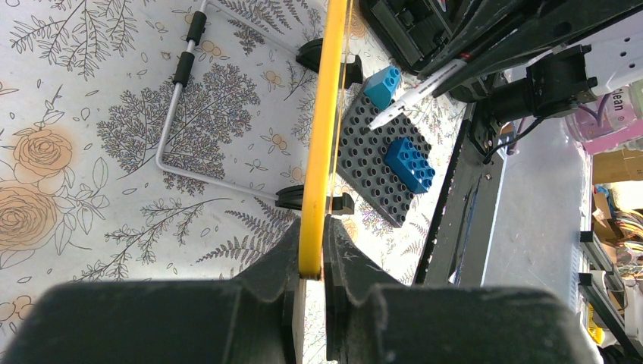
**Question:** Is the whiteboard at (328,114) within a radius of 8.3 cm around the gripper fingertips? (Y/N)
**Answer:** Y

